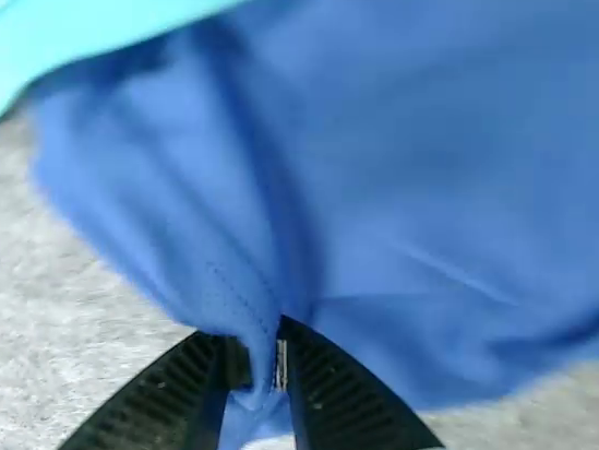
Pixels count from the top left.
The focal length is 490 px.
In this photo, of pixel (518, 9) and pixel (100, 260), the one closer to the camera is pixel (518, 9).
In the real scene, the blue shirt seen at (409, 194) and pixel (562, 434) are separated by 5.9 in, point to point.
The range from the camera to pixel (304, 64) is 5.5 in.
